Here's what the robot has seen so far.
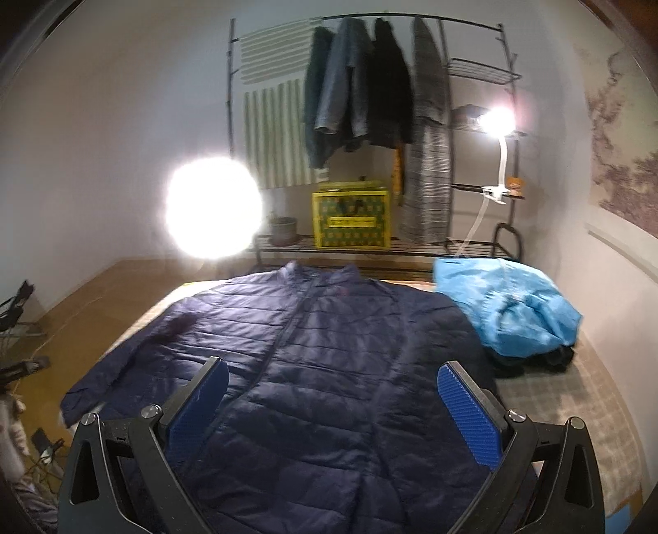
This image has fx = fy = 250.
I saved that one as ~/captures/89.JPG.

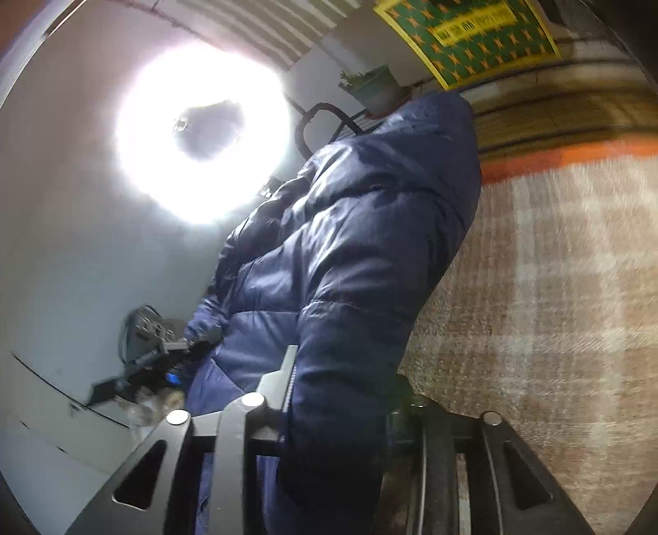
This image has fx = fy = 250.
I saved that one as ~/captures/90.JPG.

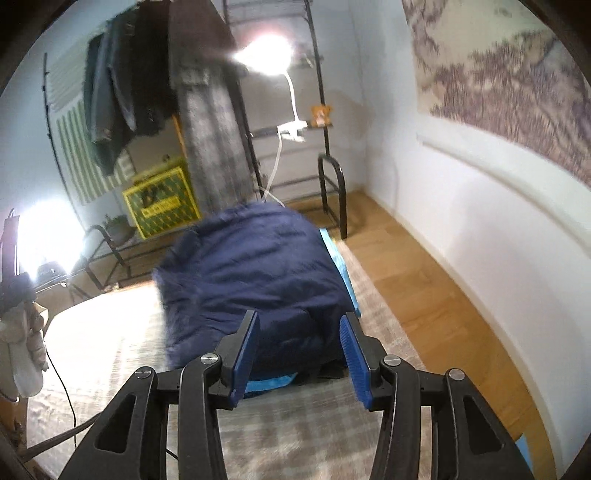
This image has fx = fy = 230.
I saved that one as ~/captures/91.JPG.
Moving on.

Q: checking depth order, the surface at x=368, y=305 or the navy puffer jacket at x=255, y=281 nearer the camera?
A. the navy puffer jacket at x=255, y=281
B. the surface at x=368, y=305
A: A.
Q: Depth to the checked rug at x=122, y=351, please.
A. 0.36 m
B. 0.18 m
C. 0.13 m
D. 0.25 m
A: A.
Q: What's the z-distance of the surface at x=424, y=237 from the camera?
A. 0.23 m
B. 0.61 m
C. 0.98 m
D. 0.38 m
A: C.
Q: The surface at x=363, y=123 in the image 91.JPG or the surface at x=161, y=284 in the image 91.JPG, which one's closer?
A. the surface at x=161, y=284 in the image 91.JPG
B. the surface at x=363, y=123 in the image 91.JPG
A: A.
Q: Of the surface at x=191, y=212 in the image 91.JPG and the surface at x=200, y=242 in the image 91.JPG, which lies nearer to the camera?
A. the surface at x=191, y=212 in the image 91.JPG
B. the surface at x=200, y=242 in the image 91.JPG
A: B.
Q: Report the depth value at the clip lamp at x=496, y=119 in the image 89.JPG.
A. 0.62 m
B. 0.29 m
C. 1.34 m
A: A.
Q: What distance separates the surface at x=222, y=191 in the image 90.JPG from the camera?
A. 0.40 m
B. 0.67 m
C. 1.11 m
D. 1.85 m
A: A.
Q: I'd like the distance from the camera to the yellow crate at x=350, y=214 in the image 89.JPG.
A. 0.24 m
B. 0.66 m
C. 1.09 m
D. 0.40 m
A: C.
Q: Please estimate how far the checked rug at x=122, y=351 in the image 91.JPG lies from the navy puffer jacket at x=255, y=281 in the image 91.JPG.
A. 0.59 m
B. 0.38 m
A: B.
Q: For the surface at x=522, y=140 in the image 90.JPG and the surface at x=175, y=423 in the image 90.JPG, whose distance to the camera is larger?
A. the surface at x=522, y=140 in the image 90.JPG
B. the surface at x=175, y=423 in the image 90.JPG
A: A.
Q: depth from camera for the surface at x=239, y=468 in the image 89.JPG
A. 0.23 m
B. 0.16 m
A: A.
